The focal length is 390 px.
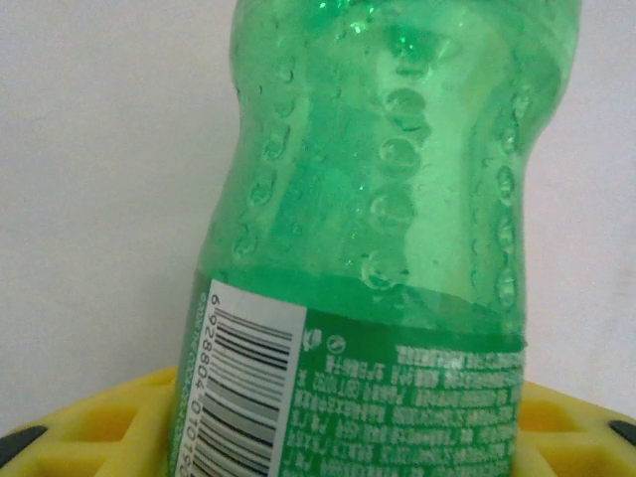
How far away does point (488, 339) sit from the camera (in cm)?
4.8

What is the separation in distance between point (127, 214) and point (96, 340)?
38 mm

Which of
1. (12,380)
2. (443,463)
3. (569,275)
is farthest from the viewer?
(569,275)

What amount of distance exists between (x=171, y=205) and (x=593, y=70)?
0.683ft

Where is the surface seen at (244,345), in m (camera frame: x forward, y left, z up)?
(0.047, 0.009, -0.013)

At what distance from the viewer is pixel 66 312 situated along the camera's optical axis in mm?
112

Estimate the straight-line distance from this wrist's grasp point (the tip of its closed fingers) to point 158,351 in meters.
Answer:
0.055

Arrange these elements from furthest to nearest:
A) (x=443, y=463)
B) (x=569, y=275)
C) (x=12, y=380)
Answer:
(x=569, y=275)
(x=12, y=380)
(x=443, y=463)

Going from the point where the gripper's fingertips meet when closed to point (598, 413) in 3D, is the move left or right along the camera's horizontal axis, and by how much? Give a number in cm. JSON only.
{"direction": "right", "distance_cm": 4.5}

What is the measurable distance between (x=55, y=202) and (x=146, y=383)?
68mm

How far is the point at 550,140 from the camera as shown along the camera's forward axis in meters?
0.177

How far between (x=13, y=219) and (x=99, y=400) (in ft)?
0.230

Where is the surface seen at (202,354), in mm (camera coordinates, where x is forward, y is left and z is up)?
(51, 15, -15)

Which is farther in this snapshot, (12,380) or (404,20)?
(12,380)

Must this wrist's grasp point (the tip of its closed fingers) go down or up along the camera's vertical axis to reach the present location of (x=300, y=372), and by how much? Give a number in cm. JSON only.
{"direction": "up", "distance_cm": 1.9}

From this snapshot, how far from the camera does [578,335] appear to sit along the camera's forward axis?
16.8cm

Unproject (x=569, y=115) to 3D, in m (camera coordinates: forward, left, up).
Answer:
(0.183, -0.119, 0.058)

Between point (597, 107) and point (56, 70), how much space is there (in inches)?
9.00

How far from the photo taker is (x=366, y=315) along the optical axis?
0.045 m

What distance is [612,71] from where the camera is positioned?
7.69 inches

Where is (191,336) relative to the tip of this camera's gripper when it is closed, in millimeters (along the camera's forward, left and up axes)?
(-39, 19, 21)

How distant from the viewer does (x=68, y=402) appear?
4.29 inches

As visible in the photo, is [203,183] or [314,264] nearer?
[314,264]

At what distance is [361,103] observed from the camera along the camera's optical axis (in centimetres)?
5.1

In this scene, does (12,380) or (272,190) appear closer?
(272,190)

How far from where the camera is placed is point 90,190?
0.386 feet

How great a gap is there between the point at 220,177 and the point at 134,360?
2.45 inches
